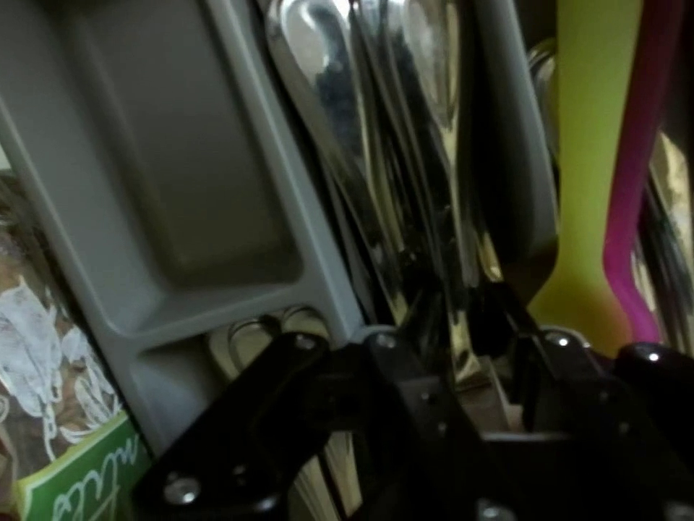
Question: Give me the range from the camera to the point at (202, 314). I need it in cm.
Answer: Roughly 15.2 cm.

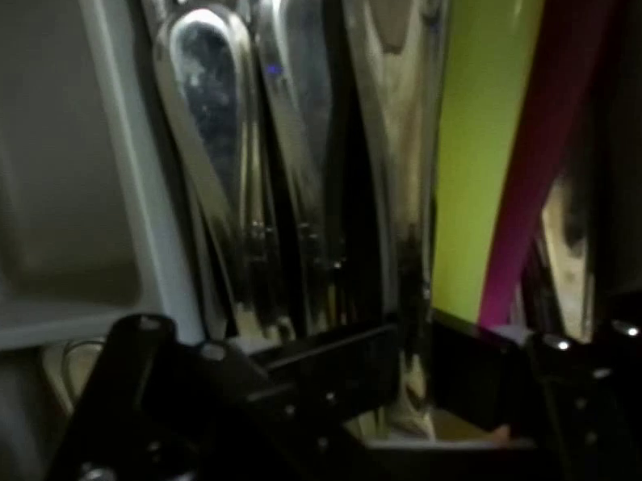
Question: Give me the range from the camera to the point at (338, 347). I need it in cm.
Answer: Roughly 13.8 cm.

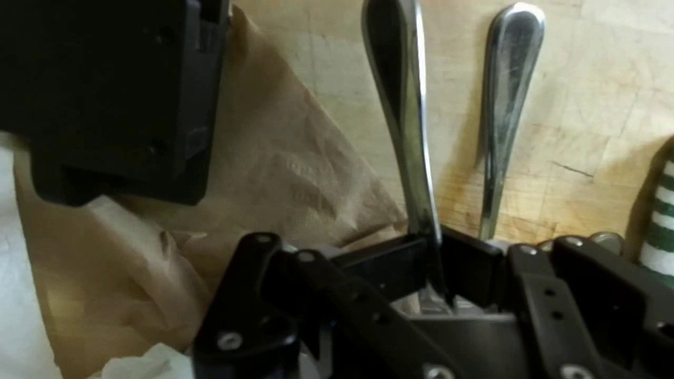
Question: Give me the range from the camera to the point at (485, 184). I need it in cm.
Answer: Roughly 18.6 cm.

